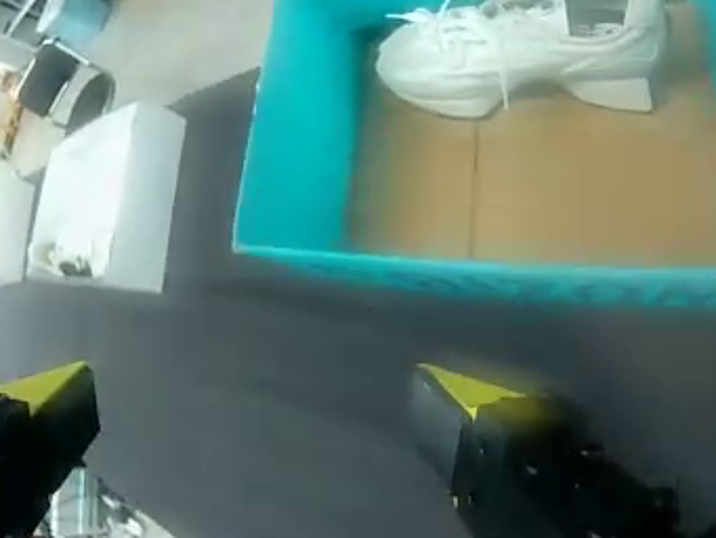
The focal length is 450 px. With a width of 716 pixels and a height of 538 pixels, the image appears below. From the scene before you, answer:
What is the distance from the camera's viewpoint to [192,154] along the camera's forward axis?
635 millimetres

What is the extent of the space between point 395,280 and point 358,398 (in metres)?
0.143

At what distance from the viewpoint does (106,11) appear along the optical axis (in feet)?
9.108

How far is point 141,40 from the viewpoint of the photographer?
235.6cm

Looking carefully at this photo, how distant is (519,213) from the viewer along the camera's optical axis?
37.5cm

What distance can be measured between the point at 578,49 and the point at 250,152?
0.909ft

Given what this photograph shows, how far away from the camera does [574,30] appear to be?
27.5 cm

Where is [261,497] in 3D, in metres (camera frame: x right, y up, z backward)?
(-0.099, -0.275, -0.472)

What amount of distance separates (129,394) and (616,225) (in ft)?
2.277

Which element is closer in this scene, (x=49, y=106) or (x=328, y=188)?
(x=328, y=188)

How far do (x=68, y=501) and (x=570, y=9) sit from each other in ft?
8.028

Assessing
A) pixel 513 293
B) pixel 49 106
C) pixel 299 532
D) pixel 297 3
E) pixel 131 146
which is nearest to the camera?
pixel 513 293

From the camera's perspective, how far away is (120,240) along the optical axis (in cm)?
55.4

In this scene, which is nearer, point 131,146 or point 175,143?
point 131,146

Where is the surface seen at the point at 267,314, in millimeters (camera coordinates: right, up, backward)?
(-104, -54, -510)

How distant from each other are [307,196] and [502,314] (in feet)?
0.688

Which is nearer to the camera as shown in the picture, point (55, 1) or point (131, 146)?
point (131, 146)

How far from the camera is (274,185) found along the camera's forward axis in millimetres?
370

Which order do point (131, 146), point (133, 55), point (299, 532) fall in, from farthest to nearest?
1. point (133, 55)
2. point (131, 146)
3. point (299, 532)

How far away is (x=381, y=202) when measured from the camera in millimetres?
447

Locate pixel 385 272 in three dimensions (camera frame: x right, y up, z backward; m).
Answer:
(0.019, -0.002, -0.309)

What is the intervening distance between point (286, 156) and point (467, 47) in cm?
18.7

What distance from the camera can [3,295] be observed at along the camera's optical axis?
1.082 m
